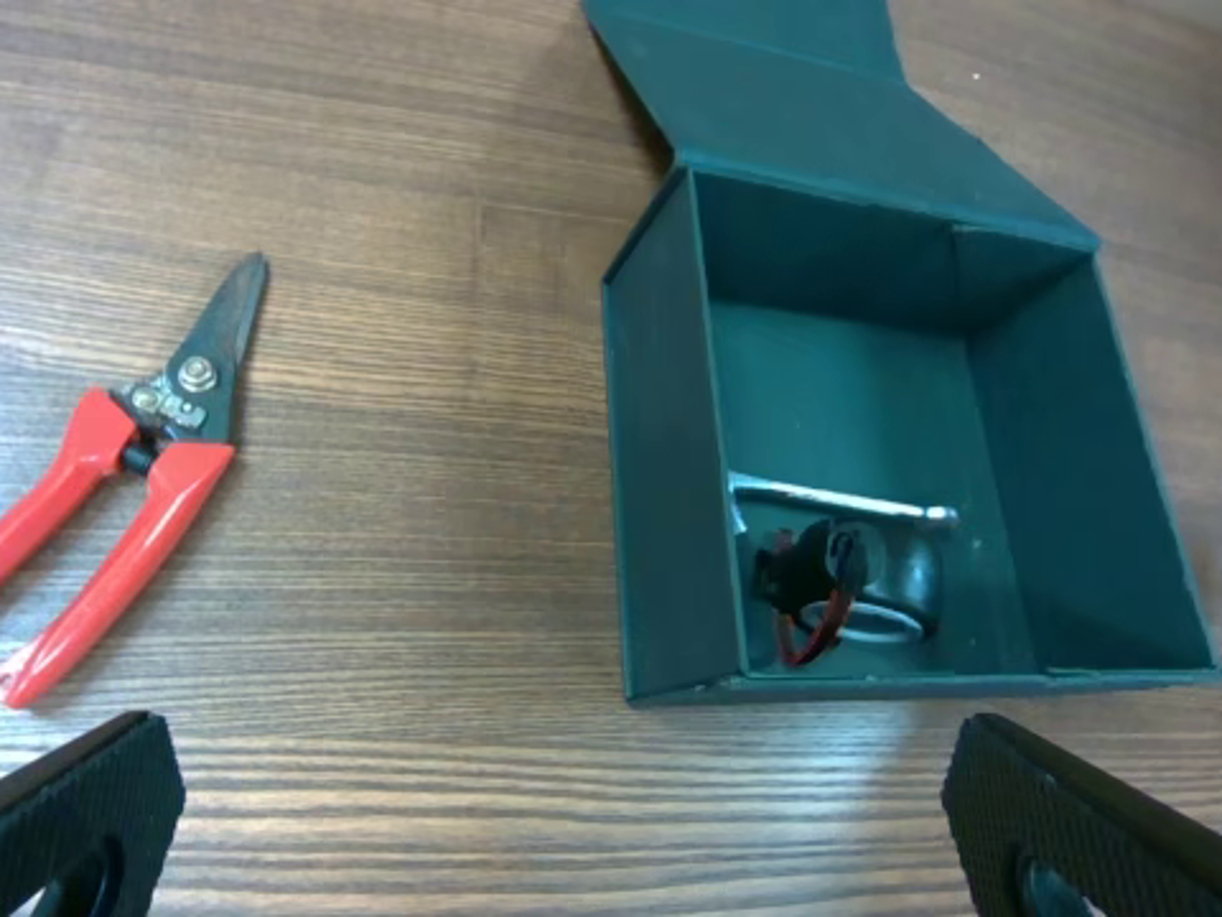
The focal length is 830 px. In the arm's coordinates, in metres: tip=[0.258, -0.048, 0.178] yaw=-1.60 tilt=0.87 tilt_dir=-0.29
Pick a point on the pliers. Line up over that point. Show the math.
Pliers: pixel (151, 429)
Where the gripper would land: (386, 771)
Gap right in the image ≈ -0.087 m
Gap up in the image ≈ 0.104 m
Image right, in the arm's axes = (cos(yaw), sin(yaw)) = (cos(-1.60), sin(-1.60)) = (-0.029, -1.000)
Image up, in the arm's axes = (-sin(yaw), cos(yaw)) = (1.000, -0.029)
Move = gap right × image right + gap up × image up = -0.087 × (-0.029, -1.000) + 0.104 × (1.000, -0.029) = (0.107, 0.084) m
New position = tip + move = (0.258, -0.048) + (0.107, 0.084) = (0.365, 0.036) m
Distance to move = √(0.107² + 0.084²) = 0.136 m
Lined up before the move (within 0.02 m)? 0.136 ≥ 0.02, so no
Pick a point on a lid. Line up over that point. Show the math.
Lid: pixel (785, 105)
Where the gripper would land: (386, 771)
Gap right in the image ≈ 0.145 m
Gap up in the image ≈ 0.279 m
Image right, in the arm's axes = (cos(yaw), sin(yaw)) = (cos(-1.60), sin(-1.60)) = (-0.029, -1.000)
Image up, in the arm's axes = (-sin(yaw), cos(yaw)) = (1.000, -0.029)
Move = gap right × image right + gap up × image up = 0.145 × (-0.029, -1.000) + 0.279 × (1.000, -0.029) = (0.275, -0.153) m
New position = tip + move = (0.258, -0.048) + (0.275, -0.153) = (0.533, -0.201) m
Distance to move = √(0.275² + (-0.153)²) = 0.315 m
Lined up before the move (within 0.02 m)? 0.315 ≥ 0.02, so no
